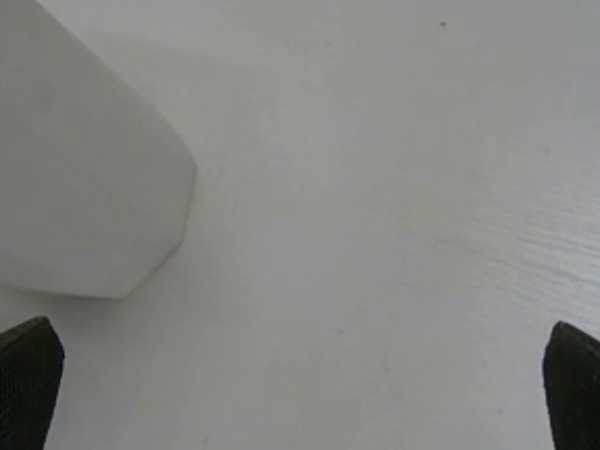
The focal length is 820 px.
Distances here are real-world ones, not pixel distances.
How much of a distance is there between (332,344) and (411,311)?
2.29 inches

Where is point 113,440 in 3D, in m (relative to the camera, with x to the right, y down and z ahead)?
(-0.135, 0.156, 0.593)

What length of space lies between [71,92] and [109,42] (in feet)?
0.778

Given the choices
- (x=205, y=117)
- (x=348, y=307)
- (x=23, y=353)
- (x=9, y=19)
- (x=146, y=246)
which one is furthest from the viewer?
(x=205, y=117)

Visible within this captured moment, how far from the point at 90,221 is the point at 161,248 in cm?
8.2

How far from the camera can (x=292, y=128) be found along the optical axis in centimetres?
60.3

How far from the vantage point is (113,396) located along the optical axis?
605mm

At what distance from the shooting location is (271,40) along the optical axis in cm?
63.8

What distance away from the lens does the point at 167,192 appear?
60.1 centimetres

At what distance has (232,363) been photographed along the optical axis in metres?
0.566

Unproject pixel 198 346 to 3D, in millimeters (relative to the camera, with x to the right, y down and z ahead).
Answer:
(-71, 87, 583)

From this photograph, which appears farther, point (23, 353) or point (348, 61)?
point (348, 61)

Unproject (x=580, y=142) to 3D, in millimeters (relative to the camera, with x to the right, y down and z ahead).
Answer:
(172, -50, 494)

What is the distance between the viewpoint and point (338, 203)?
0.564 meters

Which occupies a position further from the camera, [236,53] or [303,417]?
[236,53]

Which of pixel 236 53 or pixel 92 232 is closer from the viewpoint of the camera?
pixel 92 232

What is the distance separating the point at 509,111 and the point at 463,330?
0.145 metres

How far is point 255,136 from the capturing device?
2.024 ft

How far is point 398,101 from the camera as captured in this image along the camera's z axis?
567 millimetres

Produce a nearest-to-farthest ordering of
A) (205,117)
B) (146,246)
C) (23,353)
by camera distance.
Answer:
(23,353)
(146,246)
(205,117)

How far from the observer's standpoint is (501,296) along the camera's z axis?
1.601 ft

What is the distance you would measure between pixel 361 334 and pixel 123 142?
203mm

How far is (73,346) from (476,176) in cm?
33.6
